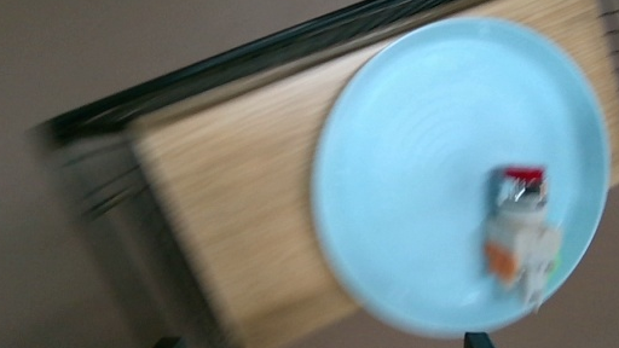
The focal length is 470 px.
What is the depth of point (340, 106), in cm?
25.9
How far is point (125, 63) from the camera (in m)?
0.38
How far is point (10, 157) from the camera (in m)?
0.37
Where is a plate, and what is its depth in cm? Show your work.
Position in the image: (466, 97)
Endpoints: (348, 289), (574, 64)
Size in the image = √((574 − 348)² + (289 − 64)²) = 319 px
Actual size ≈ 19.4 cm
Depth = focal length × actual size / size in the image = 470 × 19.4 / 319 = 28.6 cm
